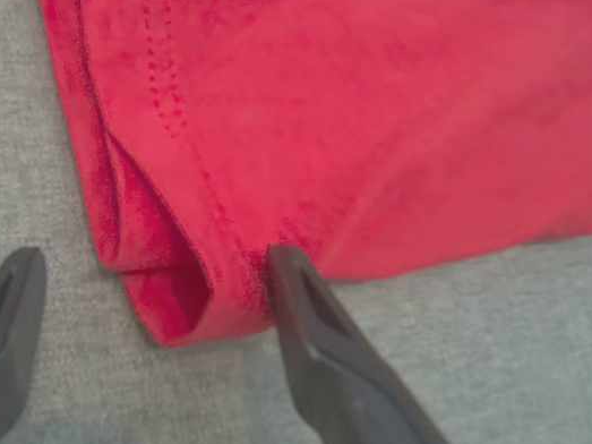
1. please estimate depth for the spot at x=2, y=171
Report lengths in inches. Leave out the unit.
4.0
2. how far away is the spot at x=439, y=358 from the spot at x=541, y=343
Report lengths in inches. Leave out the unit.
1.4
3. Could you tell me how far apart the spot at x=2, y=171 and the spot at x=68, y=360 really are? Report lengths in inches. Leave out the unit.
1.6
